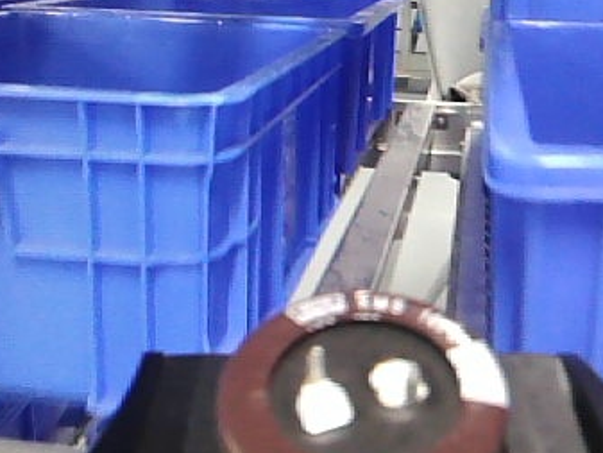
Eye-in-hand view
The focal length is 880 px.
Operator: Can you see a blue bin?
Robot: Yes
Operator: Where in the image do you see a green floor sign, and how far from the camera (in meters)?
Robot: Not visible
